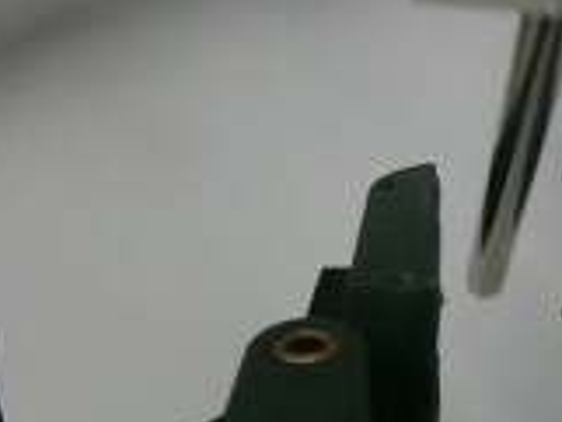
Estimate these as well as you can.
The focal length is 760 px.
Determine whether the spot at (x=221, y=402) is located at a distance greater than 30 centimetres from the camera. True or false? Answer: False
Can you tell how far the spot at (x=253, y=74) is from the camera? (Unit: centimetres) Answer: About 25.4 centimetres from the camera.
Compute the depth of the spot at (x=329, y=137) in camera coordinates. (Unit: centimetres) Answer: Roughly 22.1 centimetres.
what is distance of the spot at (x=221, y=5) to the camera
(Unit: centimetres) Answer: 29.2 centimetres or so.
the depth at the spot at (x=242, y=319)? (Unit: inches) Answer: I'd estimate 7.5 inches.
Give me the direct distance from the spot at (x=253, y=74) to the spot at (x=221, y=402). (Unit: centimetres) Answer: About 11.7 centimetres, straight-line.
